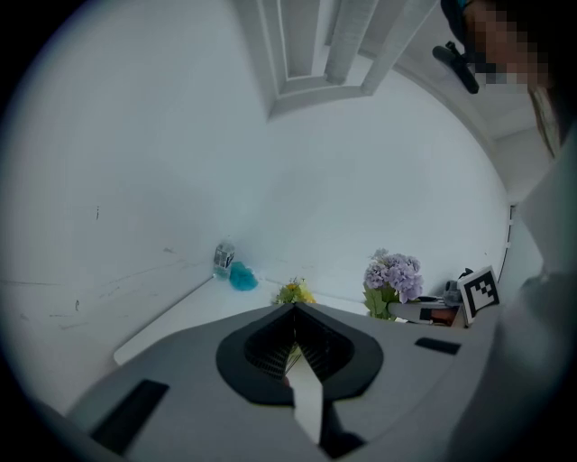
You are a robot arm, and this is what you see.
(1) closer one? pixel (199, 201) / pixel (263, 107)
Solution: Pixel (199, 201) is the nearer one.
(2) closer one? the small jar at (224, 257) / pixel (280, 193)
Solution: The small jar at (224, 257) is the nearer one.
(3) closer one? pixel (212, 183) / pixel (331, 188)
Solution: Pixel (212, 183) is the nearer one.
